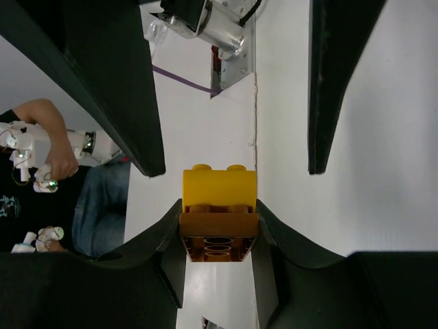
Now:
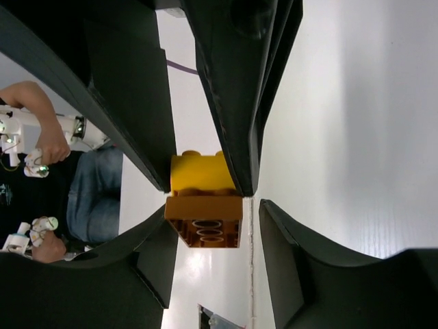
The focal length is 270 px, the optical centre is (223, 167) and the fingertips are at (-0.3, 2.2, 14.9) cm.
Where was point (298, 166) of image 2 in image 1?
[302, 179]
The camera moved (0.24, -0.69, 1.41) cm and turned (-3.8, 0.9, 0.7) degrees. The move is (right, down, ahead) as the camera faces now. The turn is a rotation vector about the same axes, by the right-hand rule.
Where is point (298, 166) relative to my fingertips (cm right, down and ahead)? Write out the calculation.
Same point in image 1: (302, 179)
Lens distortion: small
Without the rotation = (302, 179) rotated by (3.8, -0.9, -0.7) degrees = (297, 160)
Disparity in y = 160 - 166 = -6 px, too small to triangulate
Depth ≈ 33.6 cm
Right of the camera = (x - centre x) · depth / focal length = (298 - 223) · 33.6 / 270 = 9.3 cm
Down from the camera = (y - centre y) · depth / focal length = (166 - 167) · 33.6 / 270 = -0.1 cm
Offset = (right, down, depth) - fingertips = (9.3, -0.1, 33.6) - (-0.3, 2.2, 14.9) = (9.6, -2.3, 18.7) cm
Between the fingers? no
